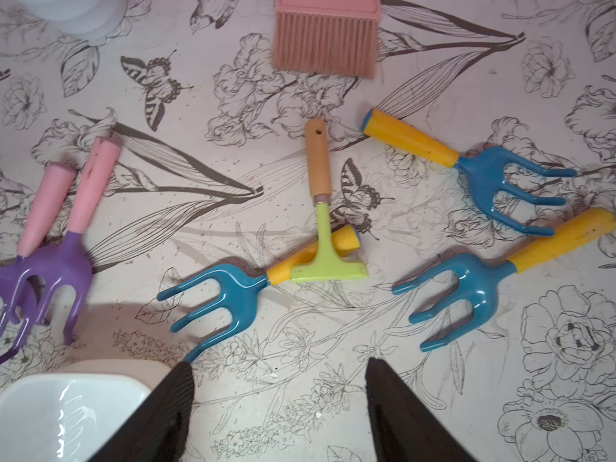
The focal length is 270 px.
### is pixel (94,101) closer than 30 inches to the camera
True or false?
true

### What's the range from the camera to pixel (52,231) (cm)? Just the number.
28.4

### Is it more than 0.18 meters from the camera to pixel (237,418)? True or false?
true

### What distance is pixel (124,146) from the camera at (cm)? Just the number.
29.3

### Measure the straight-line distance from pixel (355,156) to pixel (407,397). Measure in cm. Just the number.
26.1

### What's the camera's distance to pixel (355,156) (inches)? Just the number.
12.1

